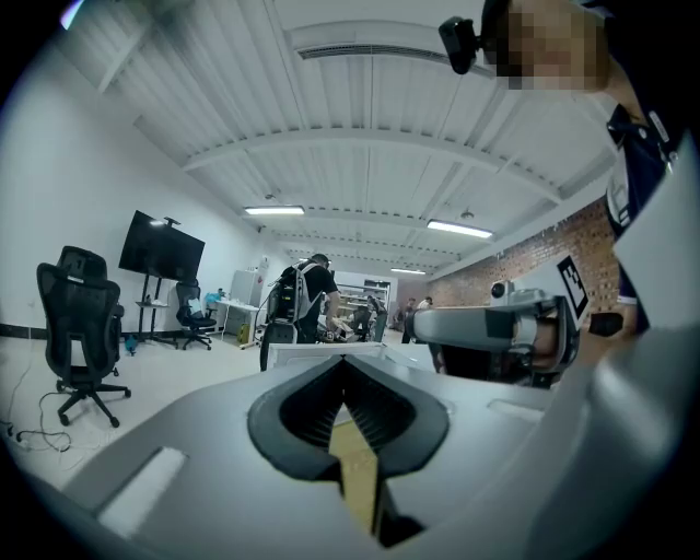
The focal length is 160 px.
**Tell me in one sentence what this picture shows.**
It shows a gripper's wide-angle view of a bright indoor workspace with office chairs, a screen on a stand and several people.

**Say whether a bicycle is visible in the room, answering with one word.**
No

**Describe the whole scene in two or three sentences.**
A fisheye view looks over a pale gripper with dark, ribbed fingers into a large white room with a ribbed ceiling, strip lights and a brick wall on the right. Black office chairs and a dark screen on a stand are on the left, and several people are further back, one wearing a backpack-like pack. Another person stands close by on the right, with their face pixelated.

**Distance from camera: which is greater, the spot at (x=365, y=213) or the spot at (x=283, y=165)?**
spot at (x=365, y=213)

